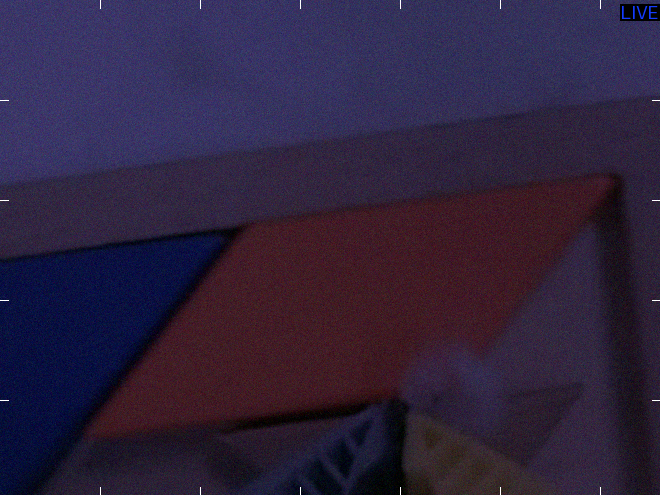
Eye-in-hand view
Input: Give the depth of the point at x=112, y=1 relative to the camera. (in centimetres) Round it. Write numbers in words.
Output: Fourteen centimetres.
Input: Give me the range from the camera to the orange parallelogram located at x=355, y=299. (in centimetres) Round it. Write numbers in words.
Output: Thirteen centimetres.
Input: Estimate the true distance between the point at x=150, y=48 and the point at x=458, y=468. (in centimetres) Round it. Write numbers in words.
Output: Seven centimetres.
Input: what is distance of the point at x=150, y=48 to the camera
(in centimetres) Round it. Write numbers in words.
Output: Fourteen centimetres.
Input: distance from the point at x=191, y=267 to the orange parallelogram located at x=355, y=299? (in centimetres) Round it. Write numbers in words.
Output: Two centimetres.
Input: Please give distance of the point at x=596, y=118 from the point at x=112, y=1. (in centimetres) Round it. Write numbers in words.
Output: Seven centimetres.
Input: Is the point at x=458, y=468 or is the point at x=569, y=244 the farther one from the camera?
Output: The point at x=569, y=244.
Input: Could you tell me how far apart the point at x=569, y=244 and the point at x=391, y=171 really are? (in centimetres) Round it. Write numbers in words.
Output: Three centimetres.
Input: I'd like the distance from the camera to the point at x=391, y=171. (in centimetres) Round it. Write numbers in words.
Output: Thirteen centimetres.
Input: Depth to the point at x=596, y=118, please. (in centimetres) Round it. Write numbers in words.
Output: Thirteen centimetres.
